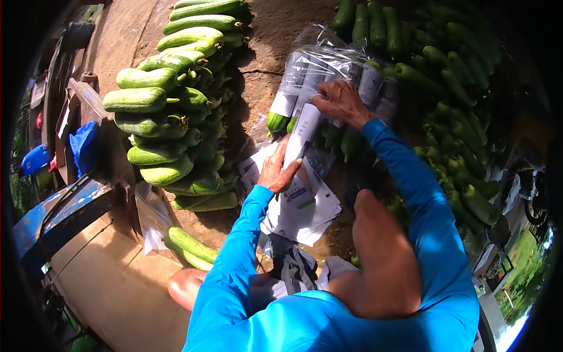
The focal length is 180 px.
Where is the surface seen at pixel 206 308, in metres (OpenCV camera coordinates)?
(-0.141, 0.222, 0.241)

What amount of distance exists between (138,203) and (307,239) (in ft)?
2.608

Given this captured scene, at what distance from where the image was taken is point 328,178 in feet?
1.916

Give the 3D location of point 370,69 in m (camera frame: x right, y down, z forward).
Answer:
(0.224, -0.300, 0.363)

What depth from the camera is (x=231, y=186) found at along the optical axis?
0.538m

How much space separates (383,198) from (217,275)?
59.1 cm

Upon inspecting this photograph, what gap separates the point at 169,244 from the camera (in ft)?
2.278

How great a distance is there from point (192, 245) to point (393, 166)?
74.5 centimetres

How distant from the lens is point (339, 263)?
48.2cm

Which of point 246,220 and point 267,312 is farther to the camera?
point 246,220

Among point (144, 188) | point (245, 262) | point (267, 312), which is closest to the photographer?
point (267, 312)

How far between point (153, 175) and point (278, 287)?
0.474 m

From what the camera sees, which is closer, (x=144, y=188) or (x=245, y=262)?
(x=245, y=262)

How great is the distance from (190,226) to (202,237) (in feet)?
0.238

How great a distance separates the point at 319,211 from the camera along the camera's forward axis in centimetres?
62.2

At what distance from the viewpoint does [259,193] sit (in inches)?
16.35

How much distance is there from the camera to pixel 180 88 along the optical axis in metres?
0.283

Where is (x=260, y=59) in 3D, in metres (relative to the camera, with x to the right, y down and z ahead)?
(-0.080, -0.397, 0.468)

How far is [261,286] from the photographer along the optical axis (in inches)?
18.83

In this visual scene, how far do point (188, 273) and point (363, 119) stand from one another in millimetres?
604

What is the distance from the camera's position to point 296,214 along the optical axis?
2.044 feet

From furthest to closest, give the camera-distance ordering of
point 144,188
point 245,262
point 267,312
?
point 144,188
point 245,262
point 267,312
